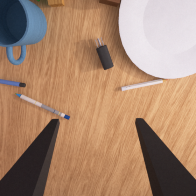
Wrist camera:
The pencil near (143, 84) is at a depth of 37.0cm.
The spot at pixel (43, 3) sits 31.3cm from the camera.
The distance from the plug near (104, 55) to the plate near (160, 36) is 13.1cm.
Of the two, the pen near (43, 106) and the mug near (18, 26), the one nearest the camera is the mug.
